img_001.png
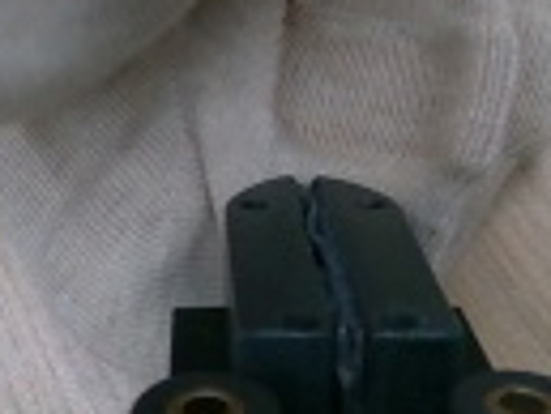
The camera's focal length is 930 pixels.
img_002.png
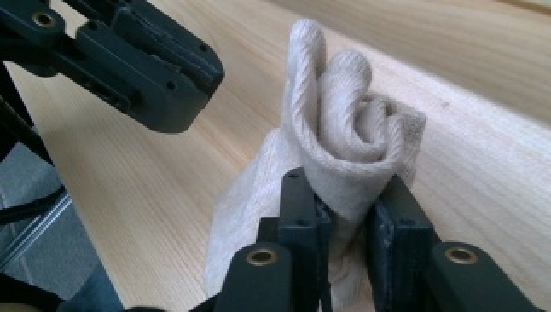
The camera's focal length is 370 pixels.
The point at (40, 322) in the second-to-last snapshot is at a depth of 122 millimetres.
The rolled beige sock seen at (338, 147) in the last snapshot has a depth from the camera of 78 millimetres.
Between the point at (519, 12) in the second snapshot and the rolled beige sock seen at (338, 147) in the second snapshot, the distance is 126 millimetres.
